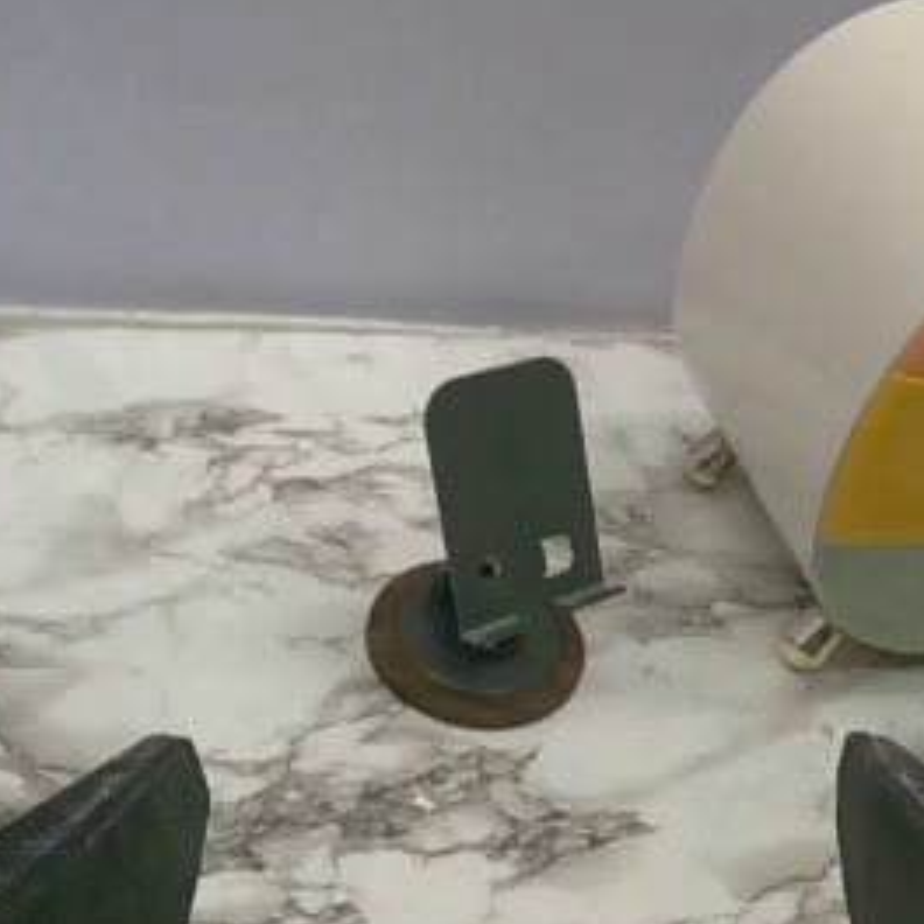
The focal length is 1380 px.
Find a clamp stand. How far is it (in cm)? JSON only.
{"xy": [474, 631], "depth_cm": 52.8}
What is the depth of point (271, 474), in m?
0.64
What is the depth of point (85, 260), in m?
0.68
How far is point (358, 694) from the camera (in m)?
0.56
